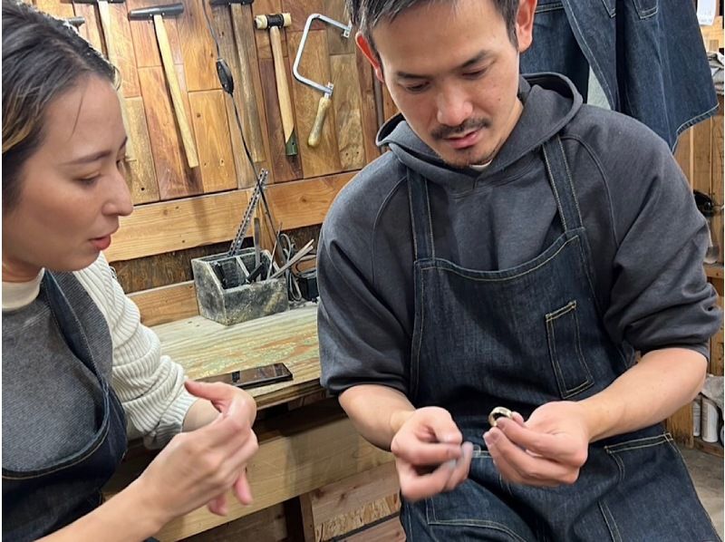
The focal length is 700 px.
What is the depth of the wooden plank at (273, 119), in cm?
205.8
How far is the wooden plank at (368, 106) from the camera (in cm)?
220.3
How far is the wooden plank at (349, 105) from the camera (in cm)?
215.6
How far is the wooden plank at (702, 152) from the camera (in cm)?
241.2
